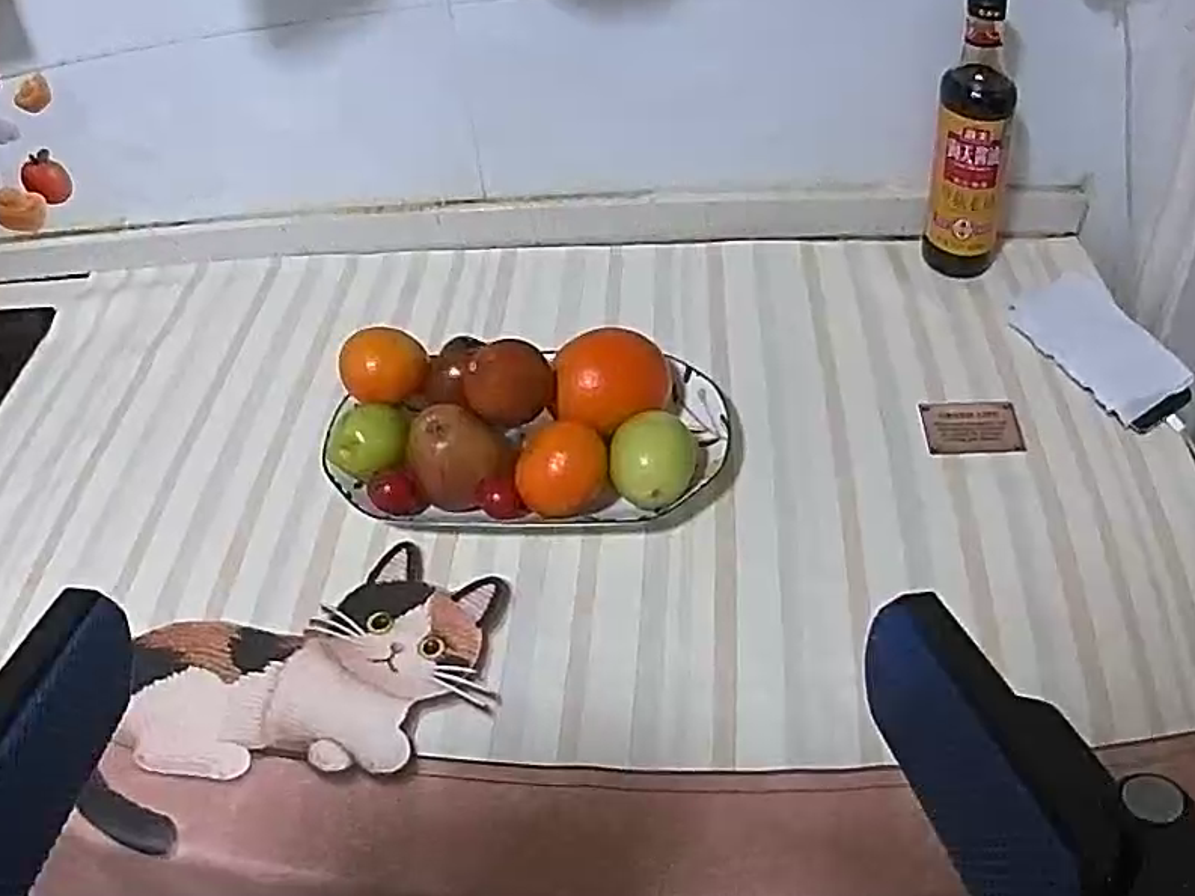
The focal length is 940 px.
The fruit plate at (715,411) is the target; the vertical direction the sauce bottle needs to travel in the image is down.
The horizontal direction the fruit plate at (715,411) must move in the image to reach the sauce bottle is right.
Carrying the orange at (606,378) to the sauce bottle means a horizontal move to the right in the frame.
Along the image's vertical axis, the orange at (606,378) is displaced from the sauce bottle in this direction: down.
